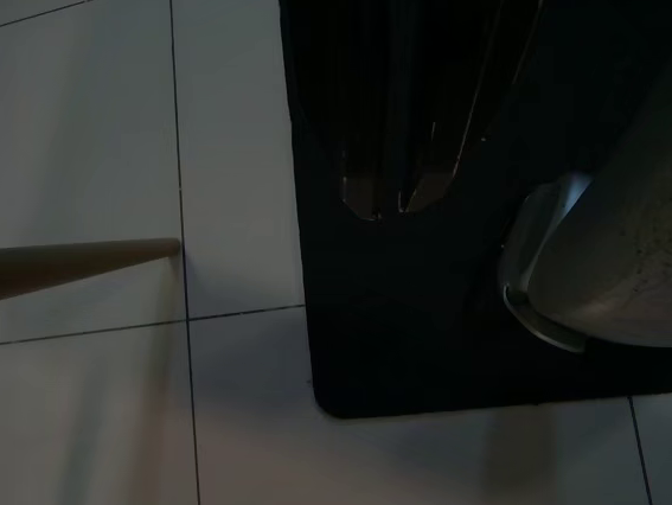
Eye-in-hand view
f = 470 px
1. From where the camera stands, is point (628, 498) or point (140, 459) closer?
Point (628, 498).
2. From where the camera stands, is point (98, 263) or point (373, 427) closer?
Point (98, 263).
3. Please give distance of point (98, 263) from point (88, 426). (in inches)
12.2 in.
